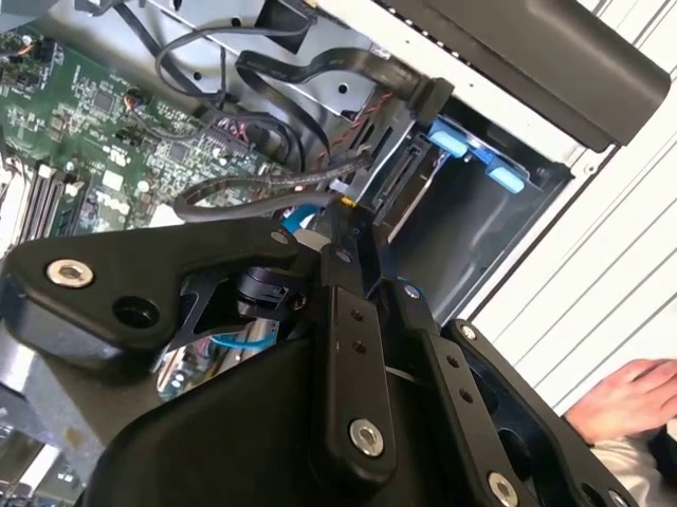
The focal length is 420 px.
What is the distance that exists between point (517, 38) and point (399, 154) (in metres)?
0.062

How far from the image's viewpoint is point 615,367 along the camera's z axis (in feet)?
1.425

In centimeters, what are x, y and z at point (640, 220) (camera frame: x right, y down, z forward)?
(26.0, -2.7, 35.5)

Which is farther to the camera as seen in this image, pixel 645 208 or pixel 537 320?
pixel 537 320

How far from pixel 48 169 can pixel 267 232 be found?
271mm

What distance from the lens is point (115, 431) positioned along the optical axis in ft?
0.200

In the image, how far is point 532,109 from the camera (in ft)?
0.514

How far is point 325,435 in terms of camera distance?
63 mm

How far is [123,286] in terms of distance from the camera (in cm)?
7.3

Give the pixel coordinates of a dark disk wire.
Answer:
(264, 183)

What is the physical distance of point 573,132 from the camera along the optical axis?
6.30 inches

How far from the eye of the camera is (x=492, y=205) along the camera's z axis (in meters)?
0.224

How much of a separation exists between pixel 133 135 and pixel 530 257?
341 mm

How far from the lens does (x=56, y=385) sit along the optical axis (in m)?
0.063

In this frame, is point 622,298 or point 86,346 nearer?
point 86,346

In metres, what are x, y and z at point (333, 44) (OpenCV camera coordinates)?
(-0.002, -0.103, 0.208)

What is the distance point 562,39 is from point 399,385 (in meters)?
0.135

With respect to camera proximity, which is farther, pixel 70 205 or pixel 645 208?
pixel 645 208
